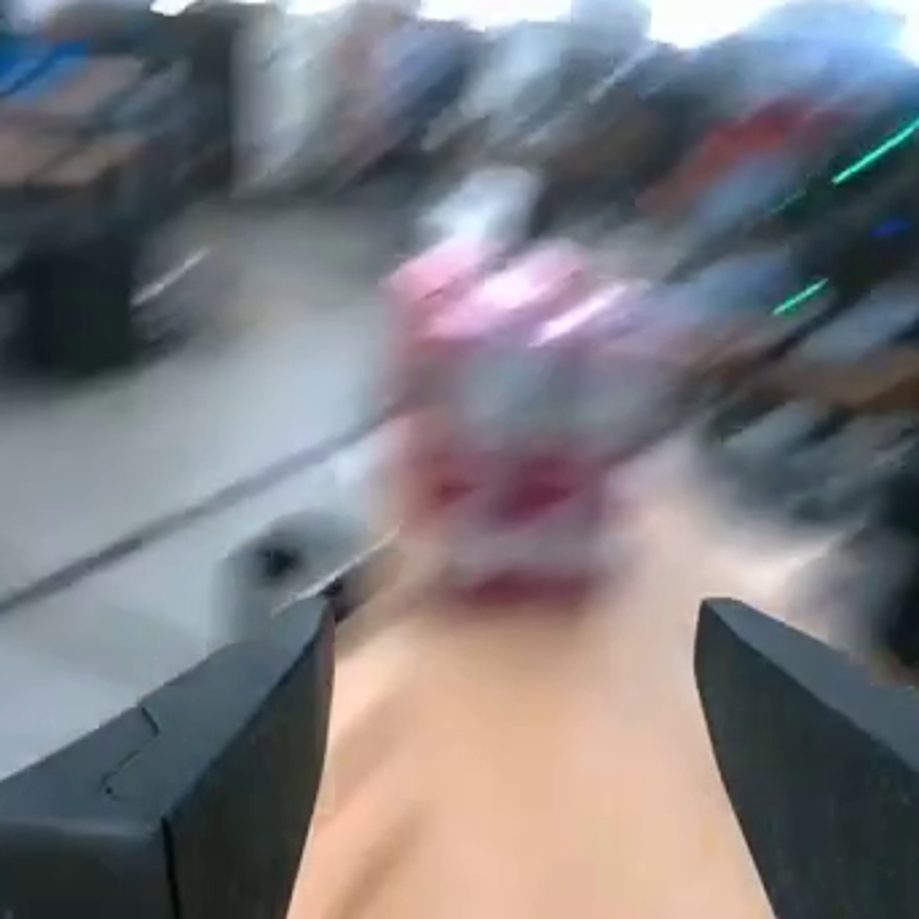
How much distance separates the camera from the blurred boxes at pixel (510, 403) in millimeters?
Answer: 414
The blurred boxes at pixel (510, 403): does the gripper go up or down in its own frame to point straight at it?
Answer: down
